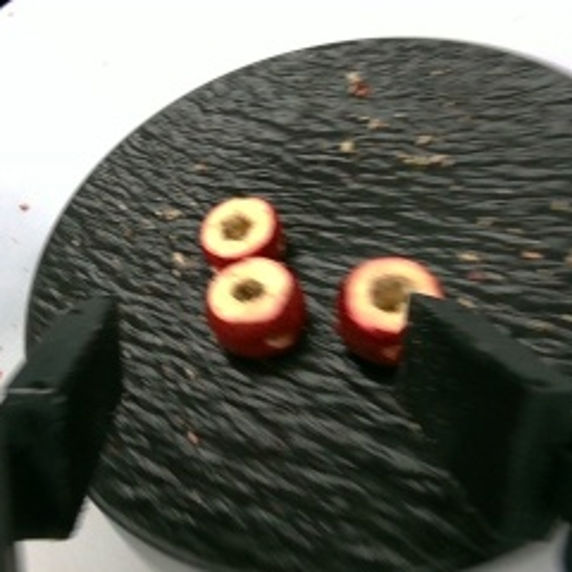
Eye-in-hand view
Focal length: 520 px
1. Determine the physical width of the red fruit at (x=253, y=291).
About 29 millimeters.
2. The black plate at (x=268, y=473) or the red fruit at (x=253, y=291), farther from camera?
The red fruit.
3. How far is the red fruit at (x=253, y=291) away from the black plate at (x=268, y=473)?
About 54 millimeters.
